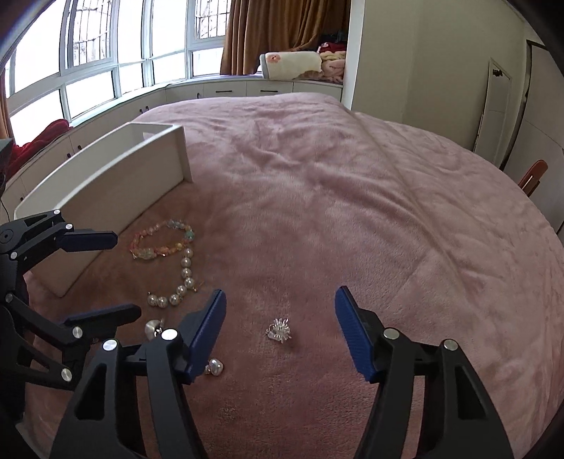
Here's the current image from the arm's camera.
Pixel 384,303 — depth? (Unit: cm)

Depth: 15.7 centimeters.

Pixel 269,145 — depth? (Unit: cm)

Depth: 40.0 centimeters.

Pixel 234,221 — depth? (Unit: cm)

Depth: 25.6 centimeters.

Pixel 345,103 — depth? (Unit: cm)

Depth: 128.6 centimeters.

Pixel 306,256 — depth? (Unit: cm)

Depth: 21.1 centimeters.

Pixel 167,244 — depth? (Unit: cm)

Depth: 23.7 centimeters.

